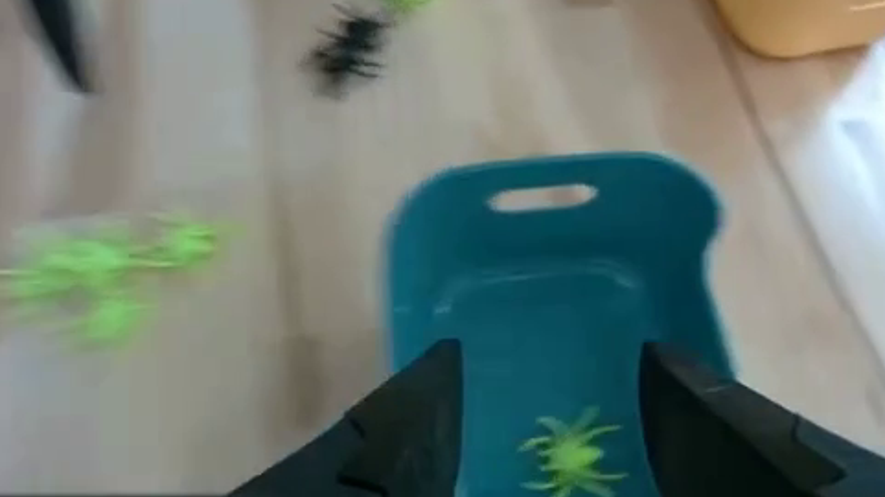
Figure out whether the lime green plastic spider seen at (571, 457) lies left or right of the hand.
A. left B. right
B
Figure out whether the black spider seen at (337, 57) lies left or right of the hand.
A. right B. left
B
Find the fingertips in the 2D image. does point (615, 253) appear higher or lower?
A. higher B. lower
A
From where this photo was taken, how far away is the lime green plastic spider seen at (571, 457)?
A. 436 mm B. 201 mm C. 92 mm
B
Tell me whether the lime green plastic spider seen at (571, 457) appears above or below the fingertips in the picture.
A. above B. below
B
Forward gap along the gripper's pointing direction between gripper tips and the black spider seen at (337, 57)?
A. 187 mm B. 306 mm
A
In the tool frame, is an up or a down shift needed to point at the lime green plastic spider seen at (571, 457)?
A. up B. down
B
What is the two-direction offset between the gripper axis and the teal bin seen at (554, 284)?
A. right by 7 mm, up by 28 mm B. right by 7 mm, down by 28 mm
B
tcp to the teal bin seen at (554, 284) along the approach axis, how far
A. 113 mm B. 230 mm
A
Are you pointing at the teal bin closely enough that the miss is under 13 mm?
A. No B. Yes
A
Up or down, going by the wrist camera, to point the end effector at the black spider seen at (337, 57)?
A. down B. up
B
